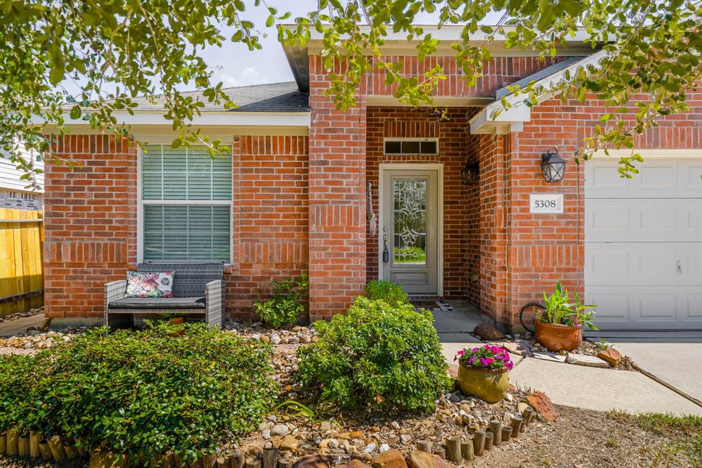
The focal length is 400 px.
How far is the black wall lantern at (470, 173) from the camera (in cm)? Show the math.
Edge pixels: (470, 162), (470, 185)
True span ≈ 37.4 cm
Apparent span = 185 - 162 = 23 px
Depth = focal length * true span / apparent span = 400 * 37.4 / 23 = 650.4 cm
